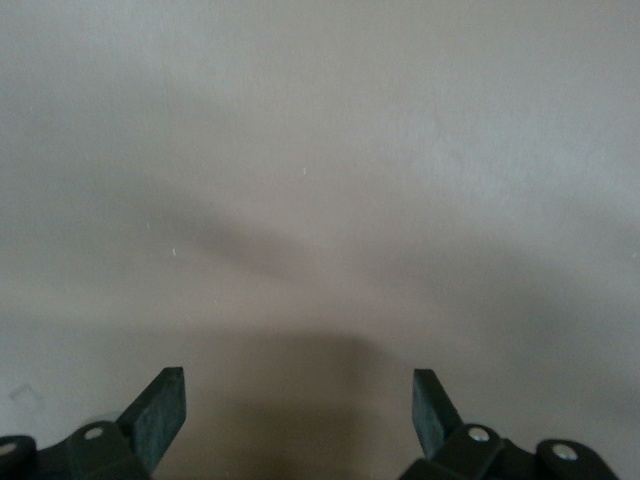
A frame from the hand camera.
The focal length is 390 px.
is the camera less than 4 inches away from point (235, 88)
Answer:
Nope.
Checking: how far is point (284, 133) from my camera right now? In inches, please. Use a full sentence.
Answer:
Seen from the camera, point (284, 133) lies at a depth of 10.2 inches.
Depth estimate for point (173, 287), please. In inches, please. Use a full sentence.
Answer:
From where the picture was taken, point (173, 287) is about 11.2 inches away.
